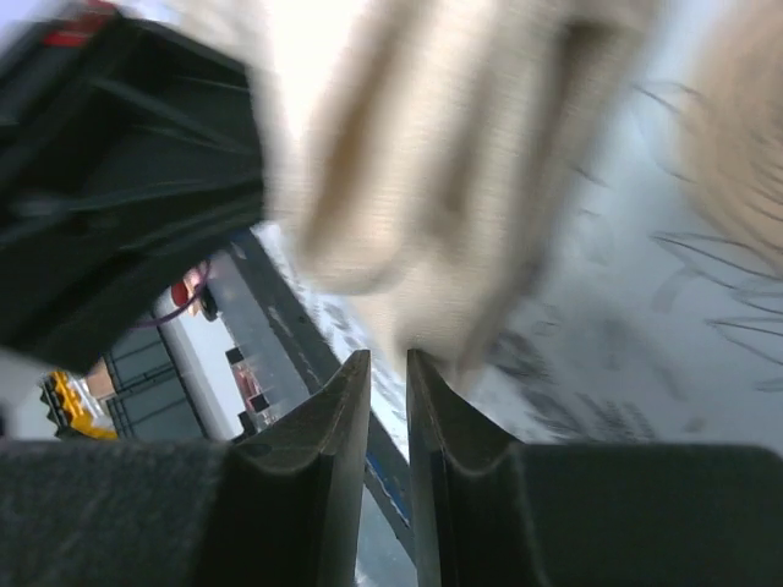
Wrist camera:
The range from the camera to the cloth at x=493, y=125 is 9.7 centimetres.
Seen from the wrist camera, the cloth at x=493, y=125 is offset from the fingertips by 2.2 centimetres right.
